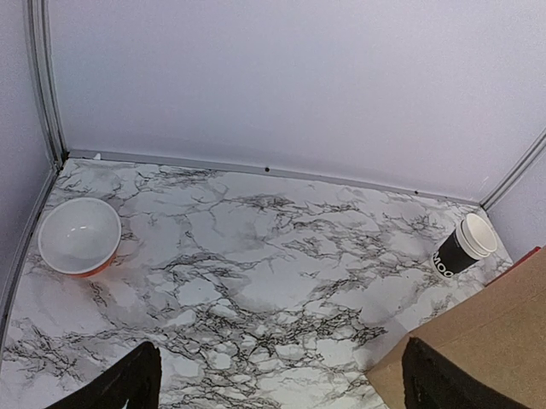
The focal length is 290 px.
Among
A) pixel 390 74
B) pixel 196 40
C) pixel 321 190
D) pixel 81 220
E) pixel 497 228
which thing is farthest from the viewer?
pixel 497 228

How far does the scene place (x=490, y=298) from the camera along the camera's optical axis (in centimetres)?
22.8

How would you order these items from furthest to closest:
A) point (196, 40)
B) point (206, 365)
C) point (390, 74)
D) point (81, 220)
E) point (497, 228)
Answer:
point (497, 228) > point (390, 74) > point (196, 40) > point (81, 220) > point (206, 365)

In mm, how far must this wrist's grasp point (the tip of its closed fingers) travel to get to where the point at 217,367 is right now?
267

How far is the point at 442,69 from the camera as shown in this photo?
1.458 feet

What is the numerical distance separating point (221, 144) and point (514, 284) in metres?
0.504

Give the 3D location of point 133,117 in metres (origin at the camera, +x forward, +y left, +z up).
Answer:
(0.452, 0.258, 0.166)

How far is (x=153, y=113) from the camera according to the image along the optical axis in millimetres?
456

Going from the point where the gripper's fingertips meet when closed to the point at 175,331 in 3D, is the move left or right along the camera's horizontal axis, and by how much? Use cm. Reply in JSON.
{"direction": "left", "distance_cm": 13.0}

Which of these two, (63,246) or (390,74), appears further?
(390,74)

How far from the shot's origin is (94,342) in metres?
0.278

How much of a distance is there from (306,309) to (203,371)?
0.557 feet

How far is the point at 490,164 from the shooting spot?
67.2 cm

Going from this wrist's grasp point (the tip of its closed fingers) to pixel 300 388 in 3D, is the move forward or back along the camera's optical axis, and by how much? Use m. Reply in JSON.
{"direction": "forward", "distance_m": 0.225}

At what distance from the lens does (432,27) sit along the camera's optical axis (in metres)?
0.381

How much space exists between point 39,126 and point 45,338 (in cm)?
36.8

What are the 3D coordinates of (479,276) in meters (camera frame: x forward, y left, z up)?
(0.554, -0.476, -0.156)

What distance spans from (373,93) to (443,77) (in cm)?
15.5

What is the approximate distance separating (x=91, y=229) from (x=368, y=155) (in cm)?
54.3

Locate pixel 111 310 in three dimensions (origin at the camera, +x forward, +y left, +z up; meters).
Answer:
(0.311, 0.213, -0.128)

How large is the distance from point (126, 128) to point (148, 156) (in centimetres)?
7.1

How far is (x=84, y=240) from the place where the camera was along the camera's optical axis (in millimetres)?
339

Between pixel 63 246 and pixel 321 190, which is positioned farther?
pixel 321 190

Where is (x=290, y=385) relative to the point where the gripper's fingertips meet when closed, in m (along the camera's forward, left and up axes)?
(0.224, -0.015, -0.168)

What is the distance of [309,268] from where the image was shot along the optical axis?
444mm

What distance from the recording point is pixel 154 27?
343 mm
